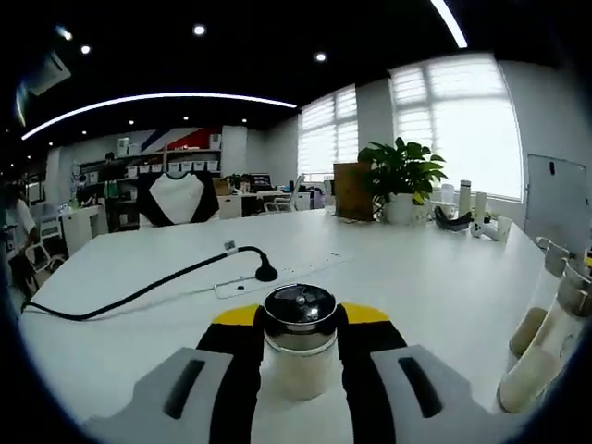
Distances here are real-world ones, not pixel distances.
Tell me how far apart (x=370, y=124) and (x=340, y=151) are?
771mm

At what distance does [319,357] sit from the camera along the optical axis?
0.095m

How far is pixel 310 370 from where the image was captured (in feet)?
0.309

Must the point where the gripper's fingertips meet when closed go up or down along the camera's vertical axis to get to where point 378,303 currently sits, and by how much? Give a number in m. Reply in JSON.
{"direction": "down", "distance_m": 0.063}

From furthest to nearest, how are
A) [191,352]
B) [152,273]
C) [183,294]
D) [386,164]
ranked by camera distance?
[386,164] → [152,273] → [183,294] → [191,352]

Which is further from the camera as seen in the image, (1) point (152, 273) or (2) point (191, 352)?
(1) point (152, 273)

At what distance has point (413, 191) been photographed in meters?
0.702

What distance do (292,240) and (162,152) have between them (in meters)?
4.758

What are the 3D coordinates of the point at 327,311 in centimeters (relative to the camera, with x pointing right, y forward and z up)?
(1.3, 9.4, -4.8)

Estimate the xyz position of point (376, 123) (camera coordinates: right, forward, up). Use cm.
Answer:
(105.7, 238.1, 136.7)

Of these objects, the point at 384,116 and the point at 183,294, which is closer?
the point at 183,294

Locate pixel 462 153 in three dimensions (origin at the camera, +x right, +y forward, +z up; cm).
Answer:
(178.5, 151.9, 74.2)

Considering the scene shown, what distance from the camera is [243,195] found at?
2588mm

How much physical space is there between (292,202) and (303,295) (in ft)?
7.941

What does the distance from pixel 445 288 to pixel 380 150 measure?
0.630 meters

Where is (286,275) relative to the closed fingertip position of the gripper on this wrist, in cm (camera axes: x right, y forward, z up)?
(-2.5, 20.1, -4.5)

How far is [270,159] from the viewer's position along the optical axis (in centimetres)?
513.6

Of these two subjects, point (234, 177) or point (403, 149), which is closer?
point (403, 149)

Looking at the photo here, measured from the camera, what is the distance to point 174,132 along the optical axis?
3.771m

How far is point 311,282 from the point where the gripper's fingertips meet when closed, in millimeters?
183

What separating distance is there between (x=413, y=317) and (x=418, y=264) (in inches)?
7.53

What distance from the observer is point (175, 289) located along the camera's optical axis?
24.5 cm

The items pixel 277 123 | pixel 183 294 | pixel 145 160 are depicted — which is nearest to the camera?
pixel 183 294

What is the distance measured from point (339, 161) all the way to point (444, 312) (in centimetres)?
324.1

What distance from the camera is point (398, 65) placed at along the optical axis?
5.934 ft

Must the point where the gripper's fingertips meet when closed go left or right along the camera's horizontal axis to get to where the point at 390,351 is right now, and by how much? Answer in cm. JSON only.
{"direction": "right", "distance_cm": 3.6}

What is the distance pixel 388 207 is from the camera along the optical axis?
74.2 centimetres
